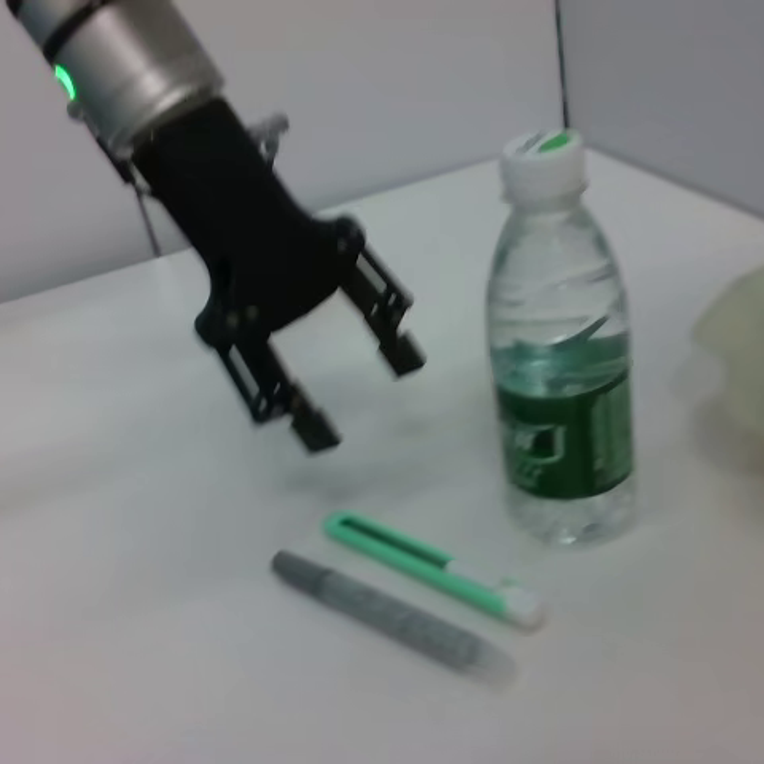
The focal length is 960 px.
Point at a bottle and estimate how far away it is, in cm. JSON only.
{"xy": [556, 293], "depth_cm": 37.8}
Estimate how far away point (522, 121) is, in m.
0.906
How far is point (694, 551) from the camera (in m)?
0.419
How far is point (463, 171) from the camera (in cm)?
90.2
